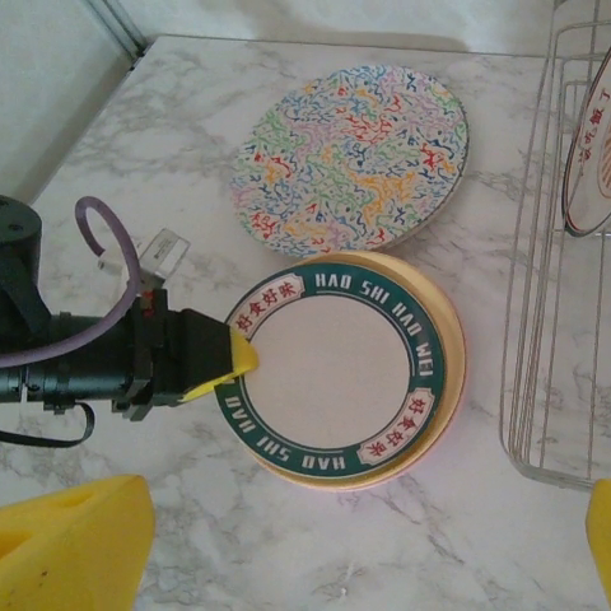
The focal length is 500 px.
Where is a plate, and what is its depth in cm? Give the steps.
Position in the image: (345, 168)
Edge pixels: (232, 172), (468, 147)
Apparent size = √((468 − 232)² + (172 − 147)²) = 237 px
Physical size ≈ 25.4 cm
Distance = focal length × physical size / apparent size = 500 × 25.4 / 237 = 53.6 cm
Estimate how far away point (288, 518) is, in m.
0.392
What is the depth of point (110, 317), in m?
0.298
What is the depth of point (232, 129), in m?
0.617
